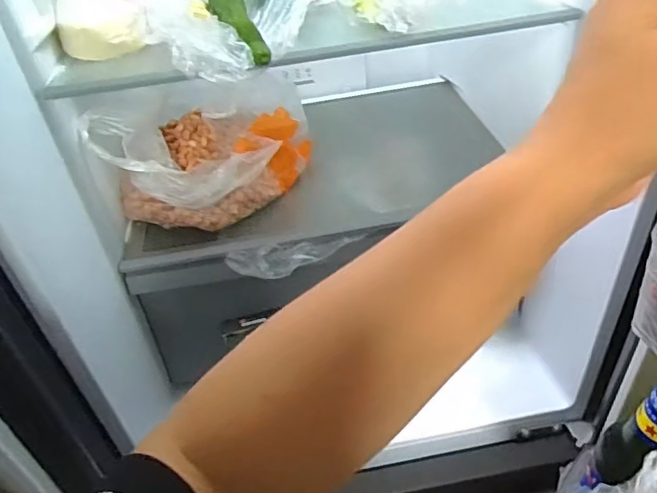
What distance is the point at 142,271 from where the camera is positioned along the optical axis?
64.9cm

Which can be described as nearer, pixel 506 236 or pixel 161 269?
pixel 506 236

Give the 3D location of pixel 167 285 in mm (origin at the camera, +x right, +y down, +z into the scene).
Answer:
(-196, 47, 667)

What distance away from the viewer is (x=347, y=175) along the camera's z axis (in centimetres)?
80.2

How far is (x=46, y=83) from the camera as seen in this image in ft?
1.694

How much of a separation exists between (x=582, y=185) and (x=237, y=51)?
341 millimetres

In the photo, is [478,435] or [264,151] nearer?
[264,151]

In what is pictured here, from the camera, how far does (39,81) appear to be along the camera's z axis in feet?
1.650

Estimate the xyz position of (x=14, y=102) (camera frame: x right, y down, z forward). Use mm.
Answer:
(-261, -119, 454)

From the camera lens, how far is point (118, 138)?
0.593 meters

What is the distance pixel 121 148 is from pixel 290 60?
0.761 feet

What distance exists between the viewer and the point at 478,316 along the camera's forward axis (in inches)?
9.25

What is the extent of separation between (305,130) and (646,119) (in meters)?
0.567

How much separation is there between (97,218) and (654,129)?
1.720ft

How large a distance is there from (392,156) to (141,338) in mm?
457

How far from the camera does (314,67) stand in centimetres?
90.9

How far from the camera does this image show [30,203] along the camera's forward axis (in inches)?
18.06

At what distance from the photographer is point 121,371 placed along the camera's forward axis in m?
0.599

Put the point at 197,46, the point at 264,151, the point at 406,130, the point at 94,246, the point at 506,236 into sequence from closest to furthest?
the point at 506,236
the point at 197,46
the point at 94,246
the point at 264,151
the point at 406,130

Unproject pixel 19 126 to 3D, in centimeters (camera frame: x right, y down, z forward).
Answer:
(-25.7, -10.0, 45.5)

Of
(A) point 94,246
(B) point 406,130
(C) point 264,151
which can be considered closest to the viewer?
(A) point 94,246

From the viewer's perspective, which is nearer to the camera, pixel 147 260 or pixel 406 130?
pixel 147 260

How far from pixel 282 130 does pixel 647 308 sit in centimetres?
45.4
